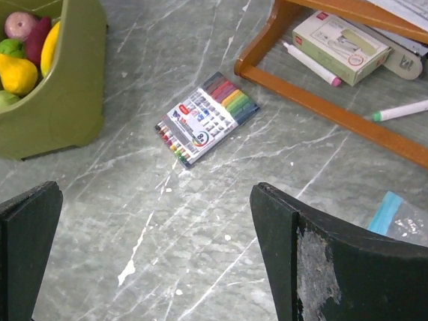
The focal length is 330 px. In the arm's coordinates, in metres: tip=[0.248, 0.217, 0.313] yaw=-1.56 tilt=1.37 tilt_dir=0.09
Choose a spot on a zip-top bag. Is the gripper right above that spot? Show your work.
Zip-top bag: at (424, 226)
Going straight down, the gripper lands at: (252, 272)
Offset right in the picture ≈ 0.190 m
Offset up in the picture ≈ 0.039 m
Picture right, in the arm's axes = (cos(yaw), sin(yaw)) = (cos(-1.56), sin(-1.56)) = (0.011, -1.000)
Picture up, in the arm's axes = (-sin(yaw), cos(yaw)) = (1.000, 0.011)
Move = offset right × picture right + offset up × picture up = 0.190 × (0.011, -1.000) + 0.039 × (1.000, 0.011) = (0.041, -0.190) m
Target = tip + move = (0.248, 0.217) + (0.041, -0.190) = (0.289, 0.027) m
Length of the move = √(0.041² + (-0.190)²) = 0.194 m
Lined up (within 0.02 m)? 0.194 ≥ 0.02, so no
